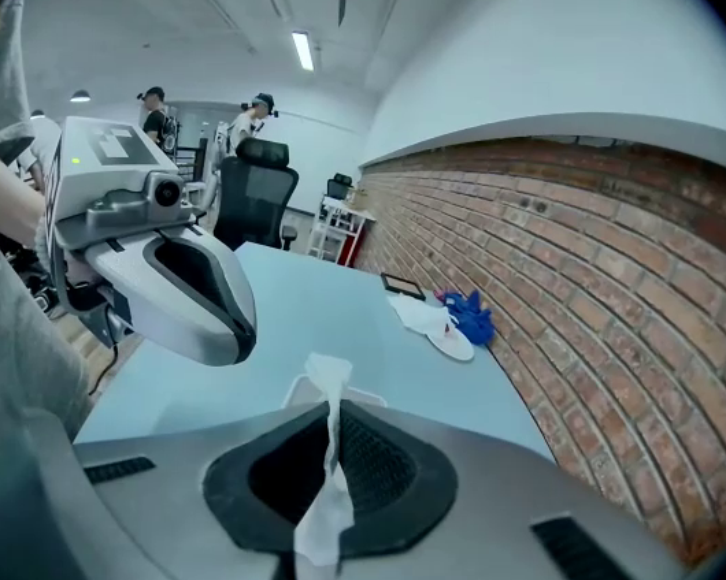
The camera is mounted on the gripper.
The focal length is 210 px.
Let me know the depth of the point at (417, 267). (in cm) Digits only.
115.6
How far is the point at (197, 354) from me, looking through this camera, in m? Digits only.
0.074
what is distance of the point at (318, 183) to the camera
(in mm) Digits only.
3912
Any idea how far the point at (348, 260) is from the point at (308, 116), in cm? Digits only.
328.1
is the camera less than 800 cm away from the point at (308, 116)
yes
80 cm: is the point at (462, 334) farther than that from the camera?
no
